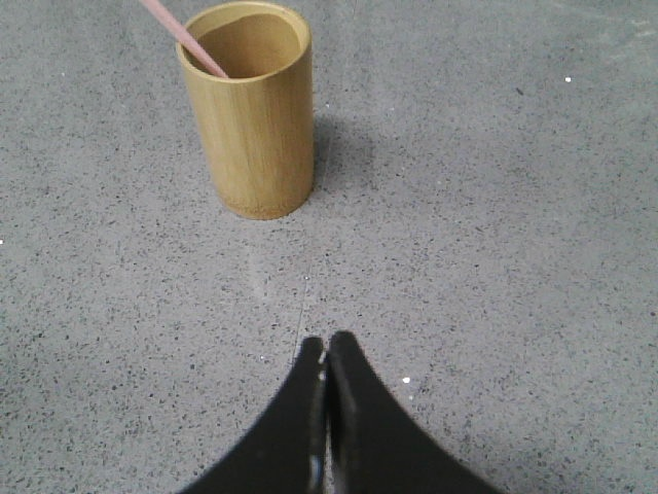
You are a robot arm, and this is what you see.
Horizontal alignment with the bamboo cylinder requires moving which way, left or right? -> Left
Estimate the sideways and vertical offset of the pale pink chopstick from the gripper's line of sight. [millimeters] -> Left by 87 mm and up by 74 mm
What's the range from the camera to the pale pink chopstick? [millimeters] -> 296 mm
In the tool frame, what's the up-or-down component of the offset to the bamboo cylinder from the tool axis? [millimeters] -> Up by 33 mm
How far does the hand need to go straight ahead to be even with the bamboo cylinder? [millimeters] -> 208 mm
